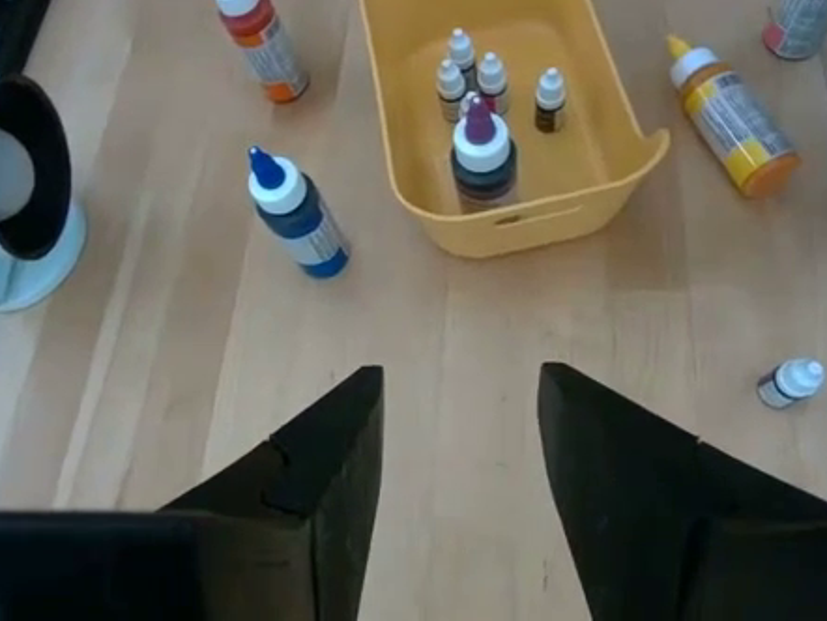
| sideways and up-down fingertip shift to the small bottle at [745, 137] (millimeters; count left and down as positive) | (-183, -20) |
| the orange-red bottle at [249, 19] from fingertips, gripper axes (millimeters; count left and down and forward as positive) | (112, -87, 323) |
| fingertips to the small bottle at [745, 137] along approach axis (millimeters) | 261 |
